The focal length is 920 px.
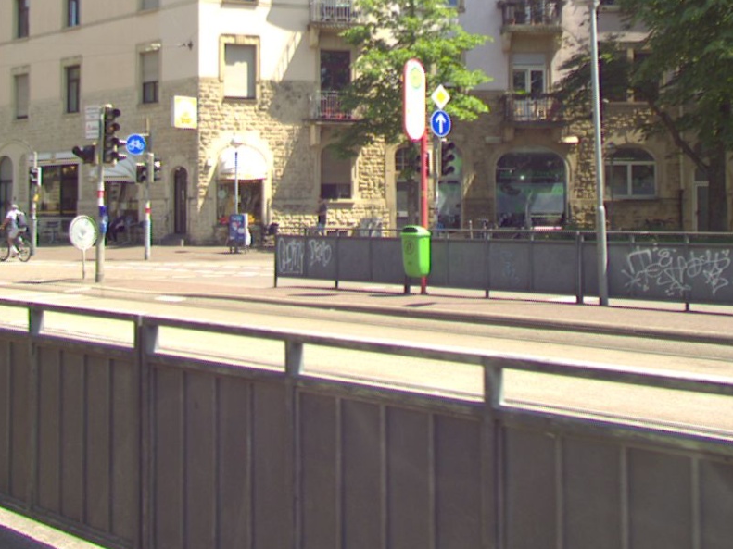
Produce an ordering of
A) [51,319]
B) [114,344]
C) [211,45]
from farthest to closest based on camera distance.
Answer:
[211,45] → [51,319] → [114,344]

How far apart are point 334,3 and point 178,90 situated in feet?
21.8

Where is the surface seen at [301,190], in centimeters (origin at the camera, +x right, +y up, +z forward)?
(-241, 301, 3359)

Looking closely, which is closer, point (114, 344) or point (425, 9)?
point (114, 344)

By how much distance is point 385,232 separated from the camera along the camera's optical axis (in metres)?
34.5

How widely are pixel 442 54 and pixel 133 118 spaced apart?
12.2m

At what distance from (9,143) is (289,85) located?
14320 millimetres

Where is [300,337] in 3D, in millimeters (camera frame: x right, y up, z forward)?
(-850, -768, 11791)

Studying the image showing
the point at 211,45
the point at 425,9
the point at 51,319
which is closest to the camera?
the point at 51,319

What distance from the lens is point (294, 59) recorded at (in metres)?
33.3

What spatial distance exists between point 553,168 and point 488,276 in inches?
1053

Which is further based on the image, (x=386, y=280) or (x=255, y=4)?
(x=255, y=4)

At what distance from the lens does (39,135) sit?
38117 millimetres

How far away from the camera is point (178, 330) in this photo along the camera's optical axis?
12.5m

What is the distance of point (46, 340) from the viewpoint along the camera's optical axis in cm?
1150

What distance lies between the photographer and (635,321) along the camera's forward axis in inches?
479

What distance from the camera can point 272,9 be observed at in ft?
108

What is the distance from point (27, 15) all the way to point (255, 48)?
1240cm

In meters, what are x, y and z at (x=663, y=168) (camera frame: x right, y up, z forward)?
(11.11, 3.93, 35.36)

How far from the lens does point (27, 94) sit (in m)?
38.6

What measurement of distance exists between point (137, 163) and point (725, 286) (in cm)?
1945

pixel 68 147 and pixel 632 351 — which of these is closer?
pixel 632 351

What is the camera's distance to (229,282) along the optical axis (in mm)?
22839
